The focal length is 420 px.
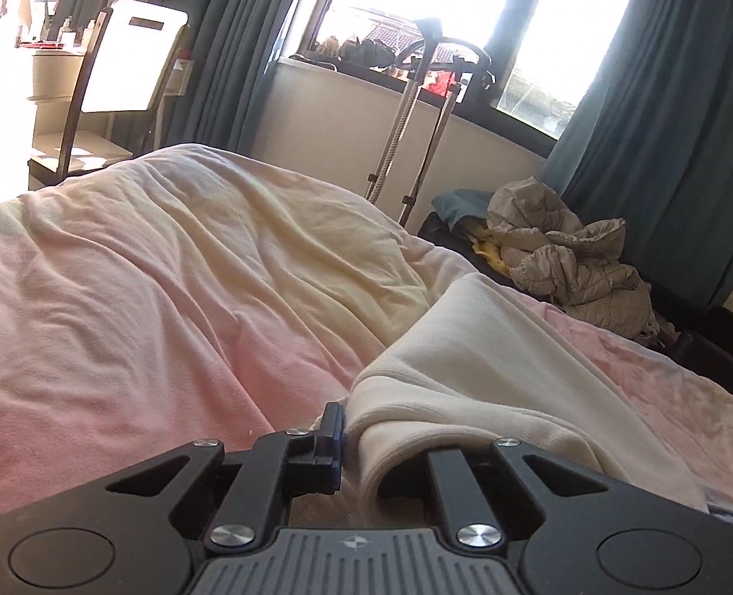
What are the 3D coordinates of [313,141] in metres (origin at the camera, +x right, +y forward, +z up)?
(-0.214, 1.631, 0.640)

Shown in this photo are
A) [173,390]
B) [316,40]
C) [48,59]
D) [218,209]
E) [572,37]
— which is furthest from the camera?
[316,40]

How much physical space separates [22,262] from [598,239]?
1.379 meters

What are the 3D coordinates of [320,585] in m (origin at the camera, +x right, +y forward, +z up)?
(-0.006, 0.048, -0.039)

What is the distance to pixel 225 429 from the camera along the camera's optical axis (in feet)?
0.696

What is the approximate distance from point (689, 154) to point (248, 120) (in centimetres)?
185.9

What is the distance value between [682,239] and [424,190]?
1.221 meters

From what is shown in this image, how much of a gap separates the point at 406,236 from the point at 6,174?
103.1 cm

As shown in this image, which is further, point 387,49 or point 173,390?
point 387,49

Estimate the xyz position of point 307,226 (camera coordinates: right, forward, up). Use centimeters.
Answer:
(-6.2, 43.6, 7.5)

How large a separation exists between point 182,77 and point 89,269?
5.045 feet

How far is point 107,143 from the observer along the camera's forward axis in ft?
4.012

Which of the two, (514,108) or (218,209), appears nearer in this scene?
(218,209)

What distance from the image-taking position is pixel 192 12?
1.362 m

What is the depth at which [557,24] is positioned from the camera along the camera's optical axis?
55.15 inches

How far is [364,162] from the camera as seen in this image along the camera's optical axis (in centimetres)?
162.9

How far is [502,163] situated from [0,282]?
1686 mm

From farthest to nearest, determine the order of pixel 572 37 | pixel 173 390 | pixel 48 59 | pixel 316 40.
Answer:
pixel 316 40
pixel 572 37
pixel 48 59
pixel 173 390

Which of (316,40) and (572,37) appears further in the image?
(316,40)

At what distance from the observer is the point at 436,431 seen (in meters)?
0.099

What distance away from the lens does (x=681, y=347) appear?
105.3cm

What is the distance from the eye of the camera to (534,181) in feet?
4.378

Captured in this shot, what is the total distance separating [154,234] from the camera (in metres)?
0.302
